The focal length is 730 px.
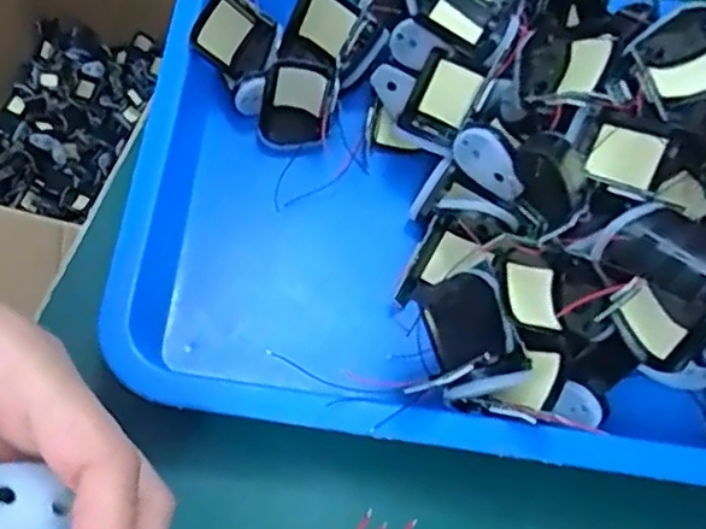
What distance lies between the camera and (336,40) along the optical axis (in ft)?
1.26

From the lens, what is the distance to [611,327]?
30.9 cm

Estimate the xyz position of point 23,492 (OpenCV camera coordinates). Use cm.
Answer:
(-8.2, 5.7, 16.6)

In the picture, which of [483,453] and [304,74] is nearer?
[483,453]

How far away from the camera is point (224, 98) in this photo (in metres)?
0.40

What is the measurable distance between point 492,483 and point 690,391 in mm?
105

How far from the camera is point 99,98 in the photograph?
1090 millimetres

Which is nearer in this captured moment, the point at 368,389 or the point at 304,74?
the point at 368,389

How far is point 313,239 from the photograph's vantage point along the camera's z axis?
0.36 m

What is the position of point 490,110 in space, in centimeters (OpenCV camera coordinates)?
(6.1, -7.2, 37.9)

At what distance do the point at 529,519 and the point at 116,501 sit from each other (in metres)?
0.20

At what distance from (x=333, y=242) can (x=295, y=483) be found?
12.3cm

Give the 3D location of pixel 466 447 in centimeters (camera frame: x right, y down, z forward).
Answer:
(4.0, 7.0, 29.0)

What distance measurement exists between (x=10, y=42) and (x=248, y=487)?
1.04m

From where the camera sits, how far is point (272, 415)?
0.929 feet

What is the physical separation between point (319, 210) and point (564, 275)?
11.6 cm

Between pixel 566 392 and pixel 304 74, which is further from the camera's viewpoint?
pixel 304 74

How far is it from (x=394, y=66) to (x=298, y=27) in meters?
0.05

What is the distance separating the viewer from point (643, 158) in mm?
348

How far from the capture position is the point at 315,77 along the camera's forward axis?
0.37 m

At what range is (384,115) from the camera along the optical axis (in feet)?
1.31
